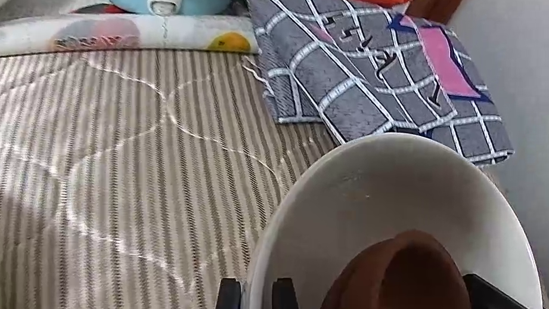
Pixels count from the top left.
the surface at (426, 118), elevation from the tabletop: 3.4cm
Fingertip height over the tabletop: 7.8cm
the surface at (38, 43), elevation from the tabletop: 1.6cm
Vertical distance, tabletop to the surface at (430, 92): 3.9cm
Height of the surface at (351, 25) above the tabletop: 6.2cm
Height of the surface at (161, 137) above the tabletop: 0.0cm
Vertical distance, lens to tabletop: 20.2cm
